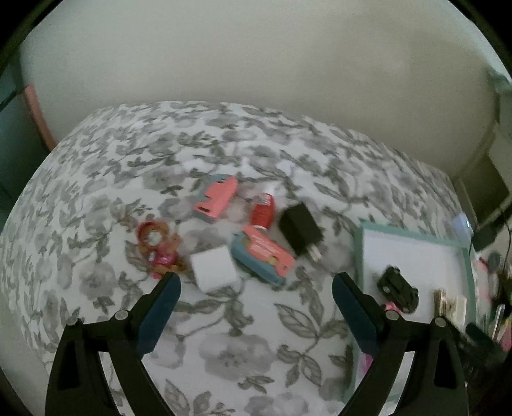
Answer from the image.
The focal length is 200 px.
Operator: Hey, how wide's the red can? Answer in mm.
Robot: My estimate is 26 mm.
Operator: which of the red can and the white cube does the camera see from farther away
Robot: I think the red can.
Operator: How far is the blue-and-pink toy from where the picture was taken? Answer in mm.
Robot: It's about 210 mm away.
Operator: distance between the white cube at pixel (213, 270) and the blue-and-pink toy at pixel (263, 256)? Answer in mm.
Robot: Estimated: 56 mm.
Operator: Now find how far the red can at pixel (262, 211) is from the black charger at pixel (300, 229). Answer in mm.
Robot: Roughly 56 mm in a straight line.
